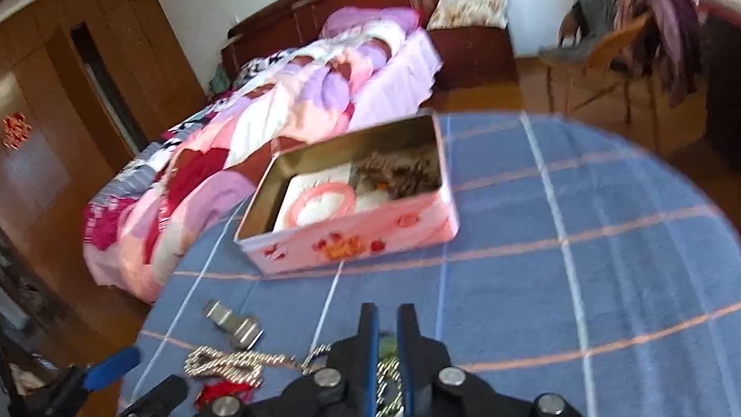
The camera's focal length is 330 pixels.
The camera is 18 cm above the work surface.
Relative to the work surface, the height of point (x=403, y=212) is 4 cm.
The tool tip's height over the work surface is 8 cm.
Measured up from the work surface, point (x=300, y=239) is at 4 cm.
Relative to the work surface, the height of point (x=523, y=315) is 0 cm.
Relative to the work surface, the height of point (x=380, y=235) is 2 cm.
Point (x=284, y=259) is 2 cm above the work surface.
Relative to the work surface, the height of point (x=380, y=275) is 0 cm.
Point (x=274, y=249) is 3 cm above the work surface.
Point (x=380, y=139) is 3 cm above the work surface.
